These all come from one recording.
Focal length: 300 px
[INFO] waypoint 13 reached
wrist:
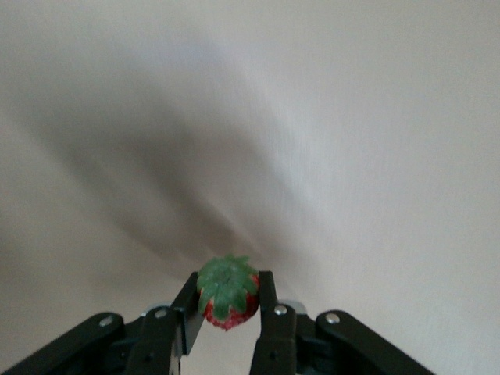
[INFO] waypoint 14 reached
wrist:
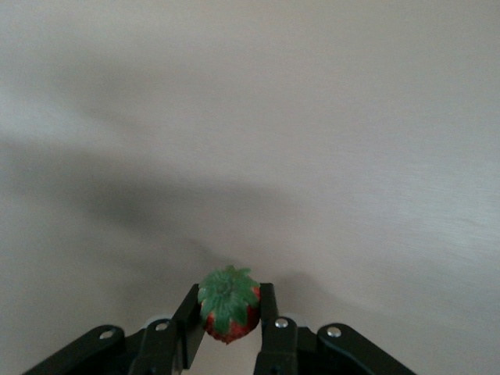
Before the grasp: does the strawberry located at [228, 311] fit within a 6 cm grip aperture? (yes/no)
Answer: yes
